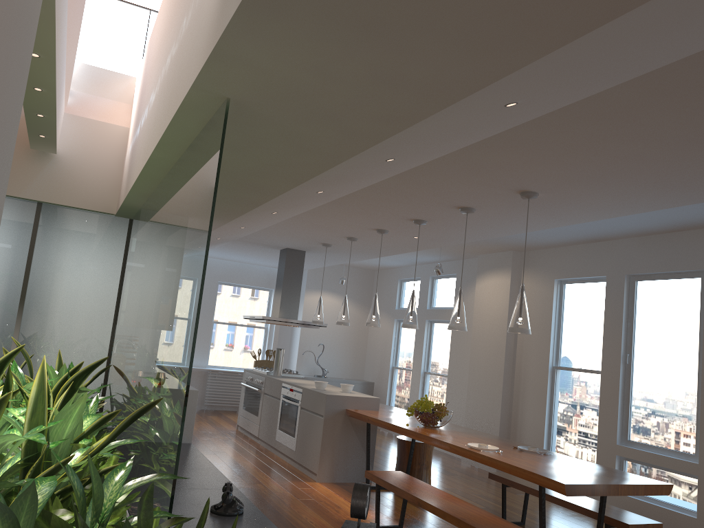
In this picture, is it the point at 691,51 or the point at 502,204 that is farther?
the point at 502,204

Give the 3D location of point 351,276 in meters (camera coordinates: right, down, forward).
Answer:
(-0.01, 0.22, 10.95)

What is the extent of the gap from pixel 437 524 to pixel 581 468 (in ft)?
4.61

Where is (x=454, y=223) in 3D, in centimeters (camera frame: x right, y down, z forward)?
(93, -37, 554)

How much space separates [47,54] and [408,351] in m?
7.54

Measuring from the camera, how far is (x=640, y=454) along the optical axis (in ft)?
18.7

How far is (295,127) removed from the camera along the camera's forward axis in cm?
273

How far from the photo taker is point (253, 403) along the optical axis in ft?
26.0

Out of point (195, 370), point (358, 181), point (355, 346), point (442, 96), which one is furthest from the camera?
point (355, 346)

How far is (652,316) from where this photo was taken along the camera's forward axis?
19.4 feet

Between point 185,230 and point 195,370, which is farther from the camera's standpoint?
point 195,370

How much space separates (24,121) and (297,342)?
20.1ft

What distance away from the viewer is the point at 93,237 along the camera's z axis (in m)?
5.53

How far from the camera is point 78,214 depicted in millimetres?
5486

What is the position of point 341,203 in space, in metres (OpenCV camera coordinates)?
(-0.09, -0.52, 5.24)

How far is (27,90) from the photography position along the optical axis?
3877 millimetres

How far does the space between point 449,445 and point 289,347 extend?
6607 mm

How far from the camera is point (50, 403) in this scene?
3.65m

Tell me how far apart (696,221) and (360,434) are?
11.9 ft

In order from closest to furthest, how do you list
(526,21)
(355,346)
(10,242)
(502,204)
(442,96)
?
(526,21) → (442,96) → (502,204) → (10,242) → (355,346)

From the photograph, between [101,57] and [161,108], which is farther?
[101,57]

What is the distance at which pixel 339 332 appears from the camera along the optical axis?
10.8 m

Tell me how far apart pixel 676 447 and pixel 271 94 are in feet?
16.5
